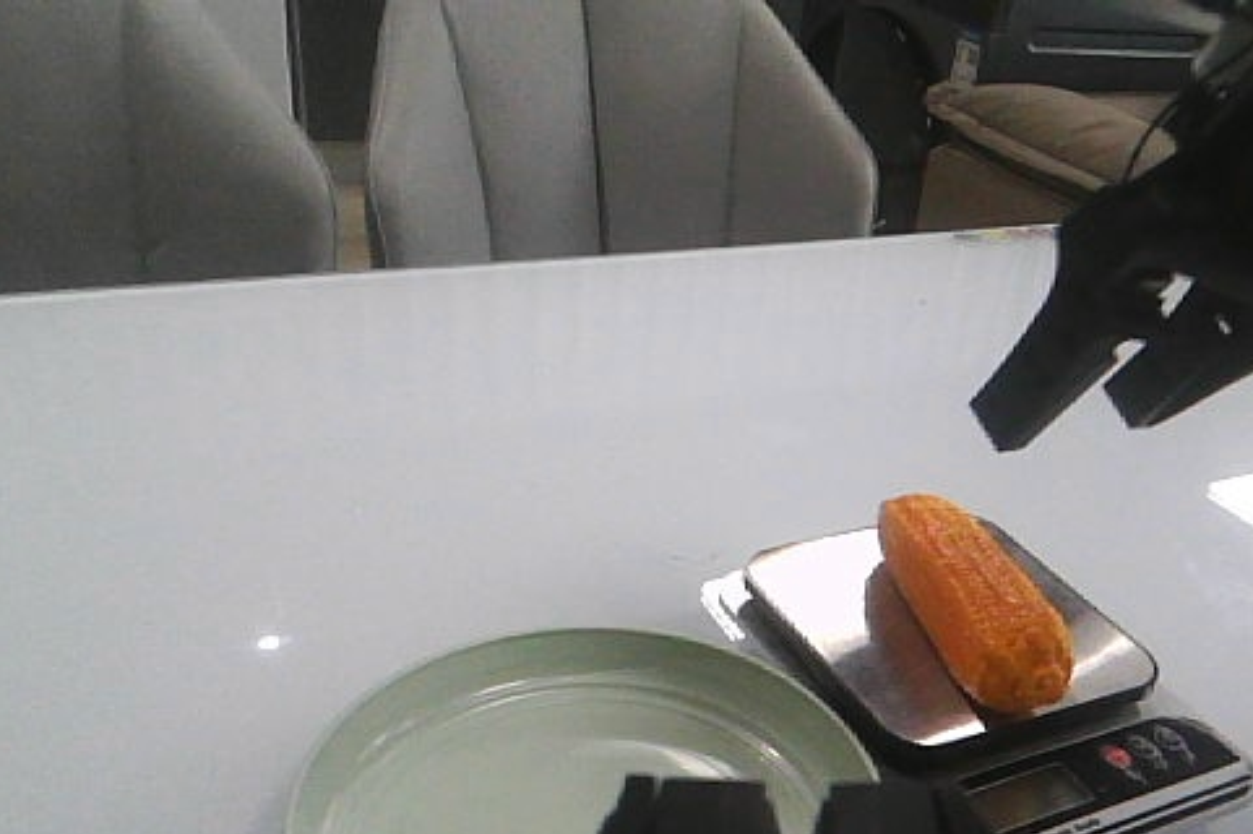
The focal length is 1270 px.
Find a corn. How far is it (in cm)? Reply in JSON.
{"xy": [996, 632], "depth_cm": 47.2}
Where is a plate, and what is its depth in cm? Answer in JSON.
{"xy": [451, 806], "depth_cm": 44.7}
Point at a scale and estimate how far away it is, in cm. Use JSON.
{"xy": [1090, 780], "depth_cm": 48.4}
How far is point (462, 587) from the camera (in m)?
0.577
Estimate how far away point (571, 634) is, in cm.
50.9
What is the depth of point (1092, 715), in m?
0.508
